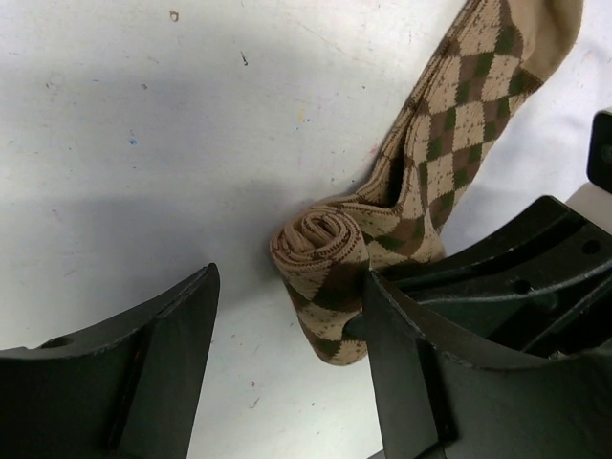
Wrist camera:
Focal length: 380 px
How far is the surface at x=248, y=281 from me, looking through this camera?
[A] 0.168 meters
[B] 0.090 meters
A
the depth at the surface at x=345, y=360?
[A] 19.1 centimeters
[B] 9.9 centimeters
A
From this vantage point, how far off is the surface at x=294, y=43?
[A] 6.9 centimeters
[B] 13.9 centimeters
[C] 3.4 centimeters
B
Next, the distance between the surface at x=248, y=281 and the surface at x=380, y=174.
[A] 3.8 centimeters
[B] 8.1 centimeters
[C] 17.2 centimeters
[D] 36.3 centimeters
B
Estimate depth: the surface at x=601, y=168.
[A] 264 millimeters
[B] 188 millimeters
B
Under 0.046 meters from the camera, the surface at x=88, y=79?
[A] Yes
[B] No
B
